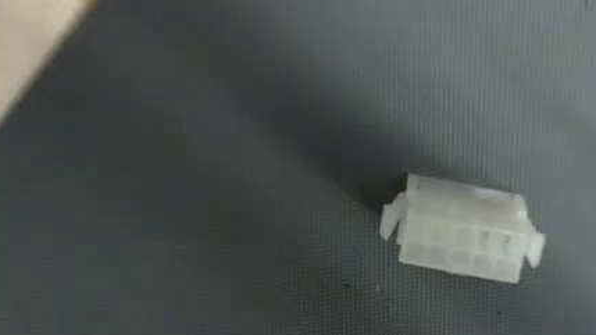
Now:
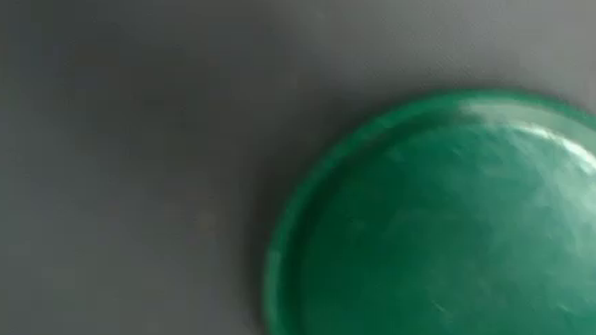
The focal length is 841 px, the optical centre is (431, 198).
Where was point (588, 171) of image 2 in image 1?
out of view
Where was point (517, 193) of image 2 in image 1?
out of view
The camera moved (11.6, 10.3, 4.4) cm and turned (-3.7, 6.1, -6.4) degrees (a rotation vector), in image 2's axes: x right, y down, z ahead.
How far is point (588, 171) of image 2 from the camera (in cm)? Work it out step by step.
Match in image 1: out of view, so can't triangulate
Depth by eye: about 17.3 cm
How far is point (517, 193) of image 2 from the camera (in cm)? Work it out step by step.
Match in image 1: out of view, so can't triangulate
Depth by eye: about 17.2 cm
